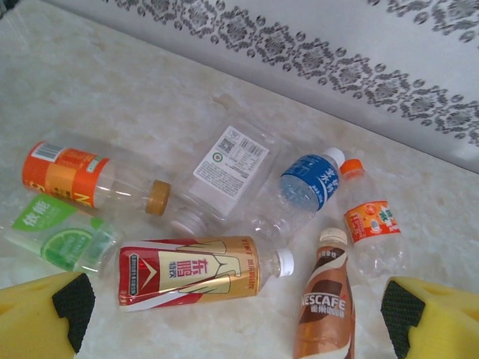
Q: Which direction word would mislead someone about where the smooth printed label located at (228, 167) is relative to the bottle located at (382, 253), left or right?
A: right
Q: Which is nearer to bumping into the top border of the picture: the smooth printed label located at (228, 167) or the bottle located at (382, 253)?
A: the smooth printed label
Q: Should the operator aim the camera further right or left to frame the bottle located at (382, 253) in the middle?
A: right
